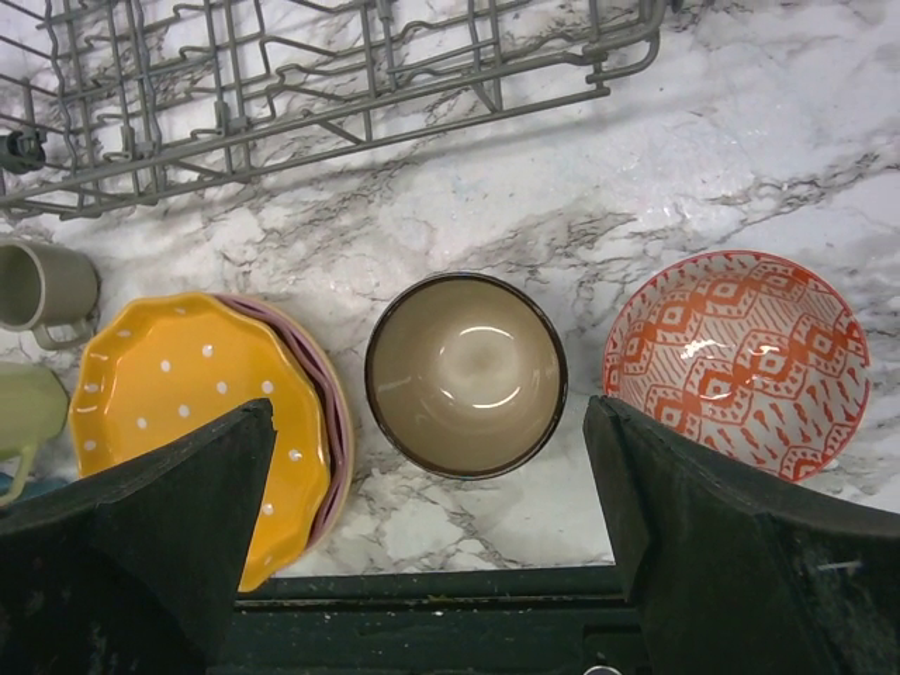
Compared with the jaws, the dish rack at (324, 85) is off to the left.
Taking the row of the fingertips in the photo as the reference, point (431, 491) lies below it.
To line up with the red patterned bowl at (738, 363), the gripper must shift right.
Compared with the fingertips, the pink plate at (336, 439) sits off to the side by 7 centimeters left.
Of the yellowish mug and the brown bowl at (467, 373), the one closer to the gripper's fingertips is the brown bowl.
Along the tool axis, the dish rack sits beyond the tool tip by 29 centimeters.
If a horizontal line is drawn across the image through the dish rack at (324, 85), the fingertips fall below it.
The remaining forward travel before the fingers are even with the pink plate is 9 centimeters.
